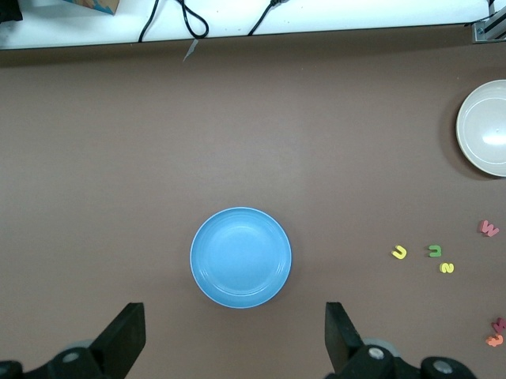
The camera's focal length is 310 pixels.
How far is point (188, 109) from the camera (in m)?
0.630
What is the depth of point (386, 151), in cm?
63.0
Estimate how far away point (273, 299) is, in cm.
61.8
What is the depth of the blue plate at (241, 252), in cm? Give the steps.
Actual size ≈ 19.7 cm
Opposite edges: (190, 258), (291, 258)
Apparent size = 291 - 190 = 101 px
Distance from the camera = focal length · actual size / apparent size = 310 · 19.7 / 101 = 60.5 cm
